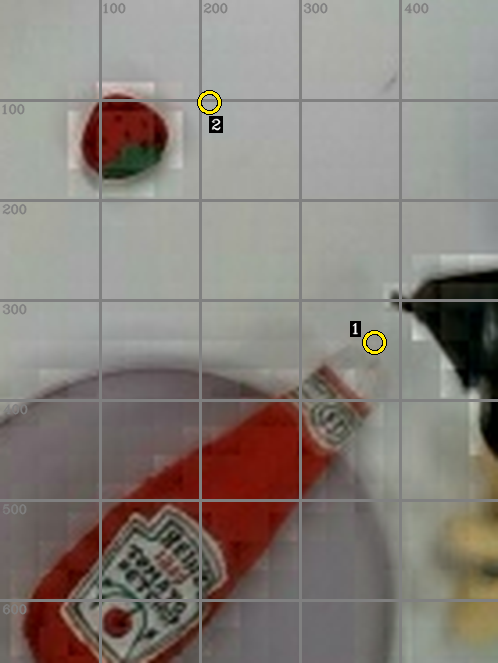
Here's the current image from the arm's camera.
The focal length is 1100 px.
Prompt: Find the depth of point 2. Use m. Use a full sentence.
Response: The range from the camera to point 2 is 0.577 m.

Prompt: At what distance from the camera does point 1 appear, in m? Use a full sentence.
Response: In camera coordinates, point 1 has a depth of 0.569 m.

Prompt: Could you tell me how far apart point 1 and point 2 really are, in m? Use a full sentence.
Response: The real-world distance between point 1 and point 2 is approximately 0.151 m.

